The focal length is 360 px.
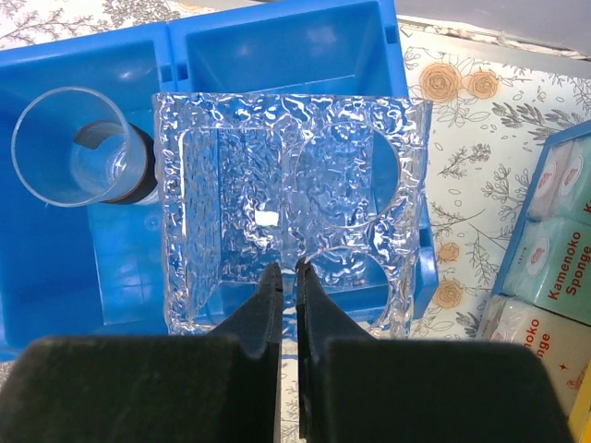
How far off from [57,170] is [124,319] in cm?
15.6

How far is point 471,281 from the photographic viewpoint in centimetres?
34.1

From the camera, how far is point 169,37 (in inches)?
9.54

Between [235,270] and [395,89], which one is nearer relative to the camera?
[235,270]

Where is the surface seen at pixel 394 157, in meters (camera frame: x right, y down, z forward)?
(0.037, -0.025, 0.135)

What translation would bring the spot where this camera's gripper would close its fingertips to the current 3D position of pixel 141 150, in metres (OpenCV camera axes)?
(-0.114, -0.075, 0.120)

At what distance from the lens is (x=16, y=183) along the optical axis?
10.66 inches

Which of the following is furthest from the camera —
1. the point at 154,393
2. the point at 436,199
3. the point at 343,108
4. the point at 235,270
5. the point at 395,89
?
the point at 436,199

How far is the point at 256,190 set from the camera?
151mm

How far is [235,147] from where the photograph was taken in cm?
14.6

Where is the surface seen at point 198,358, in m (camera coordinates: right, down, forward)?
(-0.009, 0.012, 0.033)

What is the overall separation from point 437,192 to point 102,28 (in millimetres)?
371

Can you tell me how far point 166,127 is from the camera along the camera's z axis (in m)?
0.131

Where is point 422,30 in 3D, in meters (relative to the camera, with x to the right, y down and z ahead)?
(0.125, -0.192, 0.354)

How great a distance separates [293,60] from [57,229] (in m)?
0.245

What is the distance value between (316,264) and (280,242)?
0.057ft

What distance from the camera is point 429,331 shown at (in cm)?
34.2

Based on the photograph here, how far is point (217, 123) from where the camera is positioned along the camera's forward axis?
0.136 meters

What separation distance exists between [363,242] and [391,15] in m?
0.176

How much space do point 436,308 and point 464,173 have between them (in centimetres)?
13.2

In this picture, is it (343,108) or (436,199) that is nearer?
(343,108)

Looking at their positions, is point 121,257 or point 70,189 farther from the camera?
point 121,257

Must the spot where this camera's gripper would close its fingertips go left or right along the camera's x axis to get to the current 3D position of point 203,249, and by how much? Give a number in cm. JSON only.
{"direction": "left", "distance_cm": 3.6}

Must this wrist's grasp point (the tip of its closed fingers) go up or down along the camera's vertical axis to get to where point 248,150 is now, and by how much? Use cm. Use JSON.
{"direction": "up", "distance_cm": 4.9}

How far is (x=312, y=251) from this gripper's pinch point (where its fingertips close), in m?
0.012

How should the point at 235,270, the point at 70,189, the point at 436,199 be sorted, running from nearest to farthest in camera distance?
the point at 235,270, the point at 70,189, the point at 436,199

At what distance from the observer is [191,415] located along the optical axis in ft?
0.100
